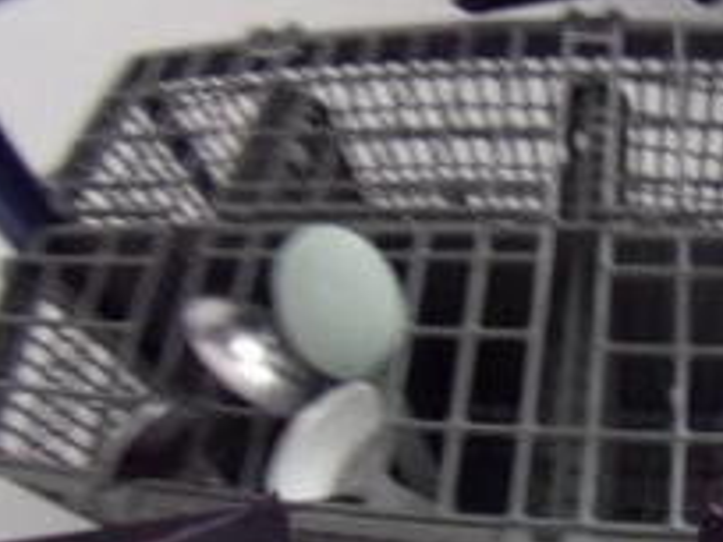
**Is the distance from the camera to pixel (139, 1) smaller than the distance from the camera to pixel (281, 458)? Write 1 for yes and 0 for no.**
0

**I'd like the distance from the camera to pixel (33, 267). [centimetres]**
23.0 centimetres

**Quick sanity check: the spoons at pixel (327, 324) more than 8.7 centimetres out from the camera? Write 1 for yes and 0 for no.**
1

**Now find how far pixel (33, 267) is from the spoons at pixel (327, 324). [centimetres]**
10.9 centimetres

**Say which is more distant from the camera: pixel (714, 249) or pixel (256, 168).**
pixel (256, 168)

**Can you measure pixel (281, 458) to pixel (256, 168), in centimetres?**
9.2 centimetres

